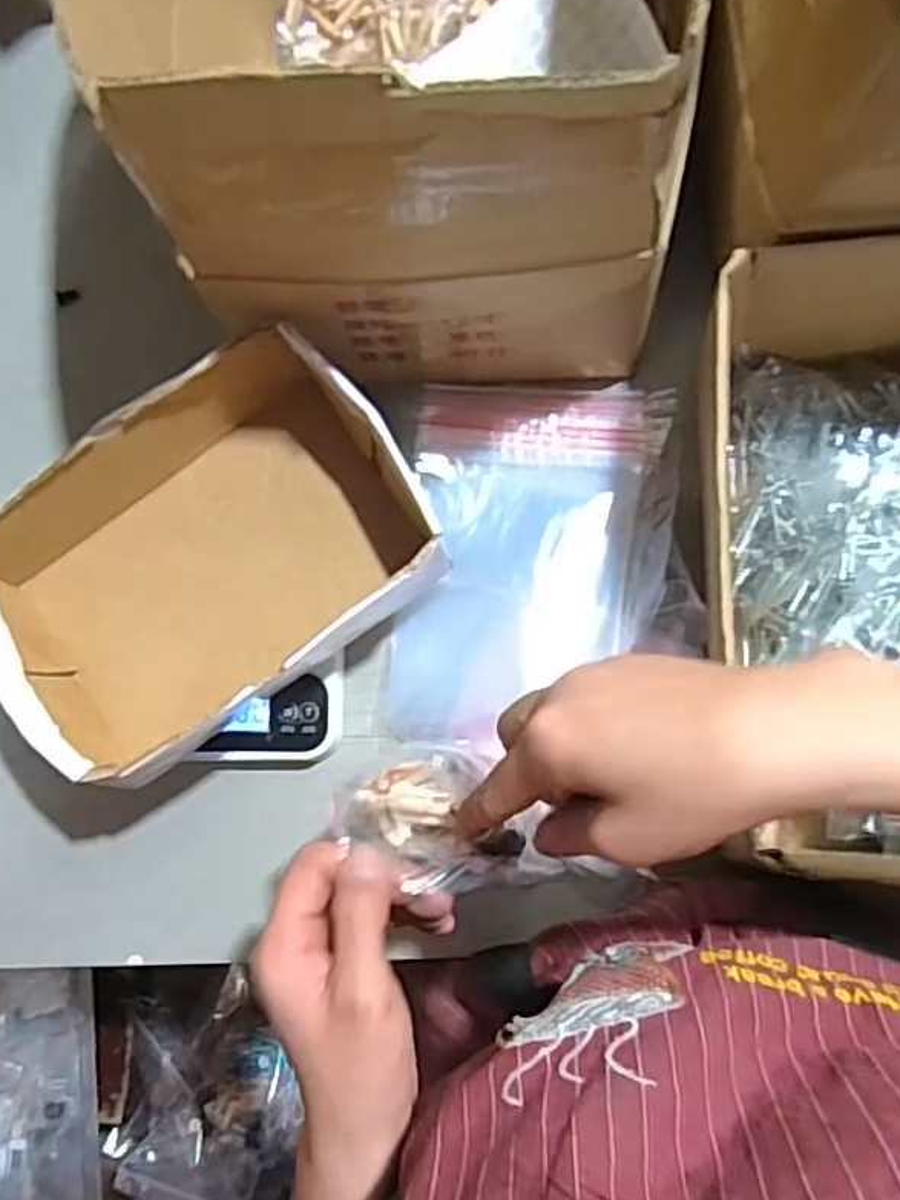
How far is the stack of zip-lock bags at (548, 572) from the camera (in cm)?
54.2
